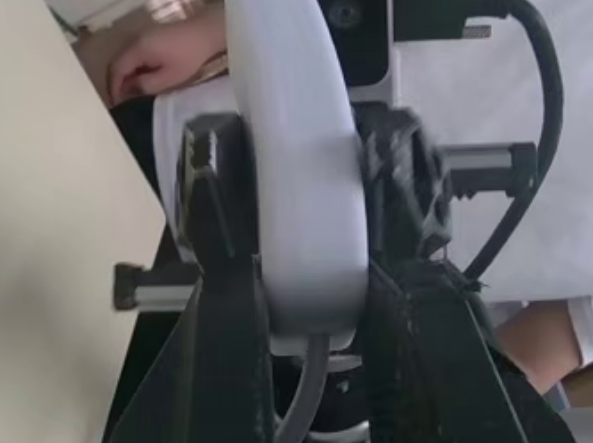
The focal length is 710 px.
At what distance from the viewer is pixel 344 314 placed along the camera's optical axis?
0.290 feet

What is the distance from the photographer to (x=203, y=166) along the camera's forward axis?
0.095m

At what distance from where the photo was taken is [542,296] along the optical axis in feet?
2.603

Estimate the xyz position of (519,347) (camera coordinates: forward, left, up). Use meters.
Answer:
(0.826, -0.255, -0.146)

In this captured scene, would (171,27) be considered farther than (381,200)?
Yes

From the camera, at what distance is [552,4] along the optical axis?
74.5cm

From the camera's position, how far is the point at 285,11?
10.1 centimetres

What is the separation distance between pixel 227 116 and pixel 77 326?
27.9 cm

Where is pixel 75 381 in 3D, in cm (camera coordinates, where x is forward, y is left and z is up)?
(32.9, 10.5, -7.6)

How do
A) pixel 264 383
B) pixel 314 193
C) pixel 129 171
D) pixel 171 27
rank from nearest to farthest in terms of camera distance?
pixel 264 383 < pixel 314 193 < pixel 129 171 < pixel 171 27

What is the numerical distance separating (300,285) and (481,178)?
10.0cm

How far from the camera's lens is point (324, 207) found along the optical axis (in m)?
0.087

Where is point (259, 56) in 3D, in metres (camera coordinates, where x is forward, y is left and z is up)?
(0.097, 0.005, 0.023)

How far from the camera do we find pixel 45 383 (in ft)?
0.990

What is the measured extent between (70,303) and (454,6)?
0.830 ft

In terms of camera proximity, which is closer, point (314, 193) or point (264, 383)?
point (264, 383)

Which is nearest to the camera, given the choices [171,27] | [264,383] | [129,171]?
[264,383]

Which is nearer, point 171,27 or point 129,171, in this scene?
point 129,171

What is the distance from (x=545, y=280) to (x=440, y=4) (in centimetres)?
63.9

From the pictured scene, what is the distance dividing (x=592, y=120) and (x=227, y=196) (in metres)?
0.722

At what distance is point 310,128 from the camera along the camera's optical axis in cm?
9.2

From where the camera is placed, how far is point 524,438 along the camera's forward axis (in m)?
0.064
